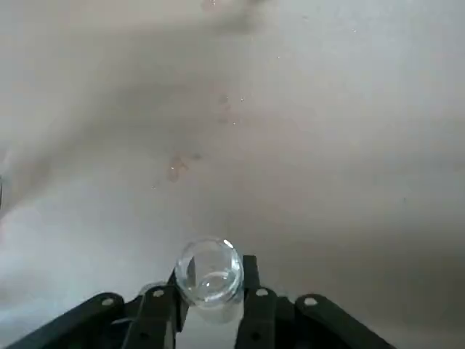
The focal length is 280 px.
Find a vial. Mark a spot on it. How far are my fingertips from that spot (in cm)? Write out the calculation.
Where the fingertips would meet: pixel (218, 270), depth ~ 15.6 cm
Vial: pixel (208, 270), depth ~ 13.0 cm
Forward = object depth - fingertip depth = 13.0 - 15.6 = -2.6 cm
Right of the fingertips ~ -0.3 cm
Down from the fingertips ~ -0.8 cm
Distance = sqrt(forward**2 + right**2 + down**2) = sqrt((-2.6)**2 + (-0.3)**2 + (-0.8)**2) = 2.7 cm
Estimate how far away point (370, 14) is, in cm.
31.9
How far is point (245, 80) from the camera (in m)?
0.337
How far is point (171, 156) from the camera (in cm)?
34.4
